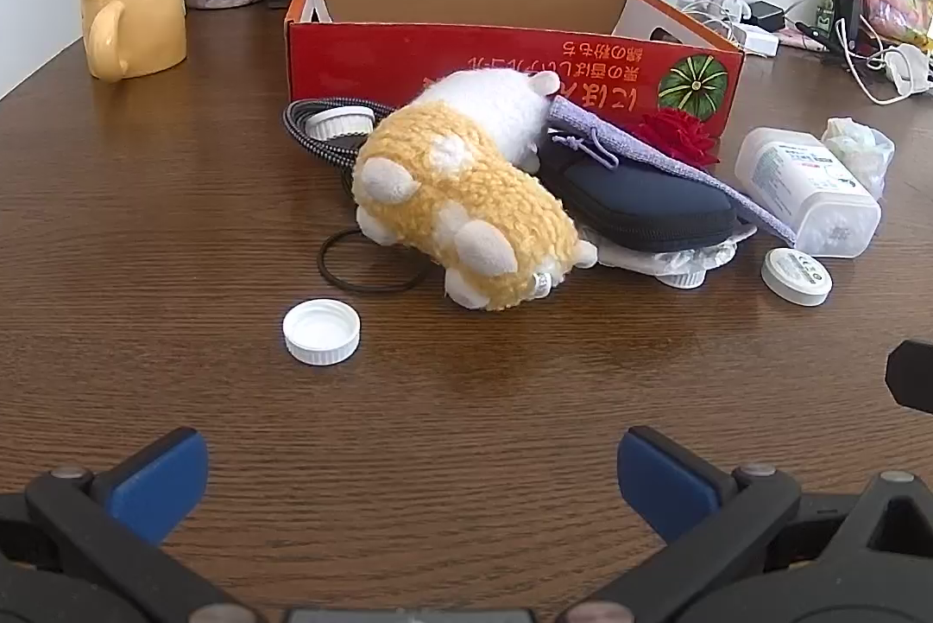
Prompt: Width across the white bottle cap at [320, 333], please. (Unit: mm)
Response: I'd estimate 31 mm.

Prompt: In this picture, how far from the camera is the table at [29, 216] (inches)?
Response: It's about 12.8 in away.

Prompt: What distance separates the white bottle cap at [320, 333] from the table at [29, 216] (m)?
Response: That's roughly 0.209 m.

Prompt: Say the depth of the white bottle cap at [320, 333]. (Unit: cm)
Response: Approximately 24.6 cm.

